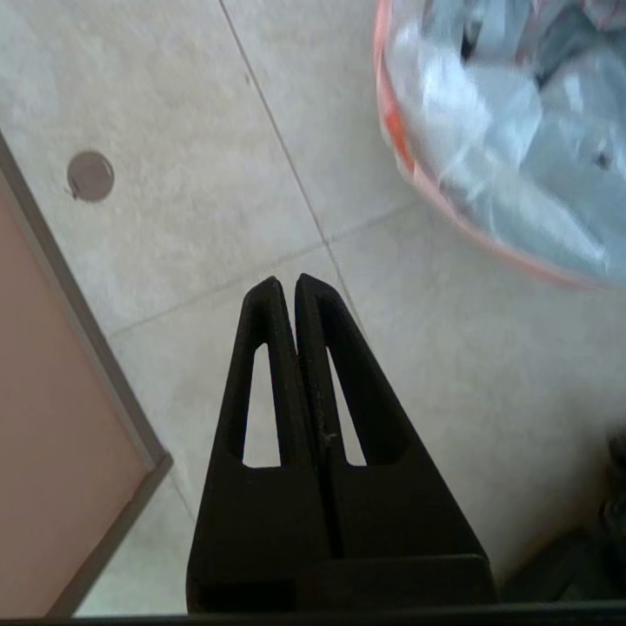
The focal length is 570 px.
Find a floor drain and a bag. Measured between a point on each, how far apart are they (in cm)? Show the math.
Floor drain: pixel (90, 176), depth ≈ 67.7 cm
Bag: pixel (557, 130), depth ≈ 33.7 cm
Gap in the image plane ≈ 37.6 cm
Depth gap = 67.7 - 33.7 = 34.0 cm
Straight-line distance = sqrt(gap in the image plane^2 + depth gap^2) = sqrt(37.6^2 + 34.0^2) = 50.7 cm
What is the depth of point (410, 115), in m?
0.31
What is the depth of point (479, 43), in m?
0.35
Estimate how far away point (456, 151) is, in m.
0.32
